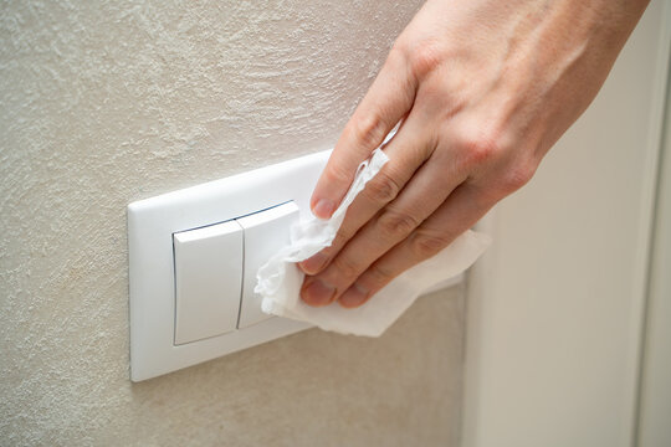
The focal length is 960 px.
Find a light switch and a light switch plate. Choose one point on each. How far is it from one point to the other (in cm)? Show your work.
Light switch: at (260, 252), depth ≈ 44.0 cm
Light switch plate: at (160, 260), depth ≈ 42.0 cm
Difference across the image ≈ 4.2 cm
Depth difference = 44.0 − 42.0 = 2.0 cm
Straight-line distance = √(difference across the image² + depth difference²) = √(4.2² + 2.0²) = 4.7 cm
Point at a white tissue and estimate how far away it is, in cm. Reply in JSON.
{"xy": [384, 301], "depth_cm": 48.3}
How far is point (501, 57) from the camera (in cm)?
41.0
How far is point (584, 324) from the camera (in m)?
0.597
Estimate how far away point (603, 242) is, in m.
0.584
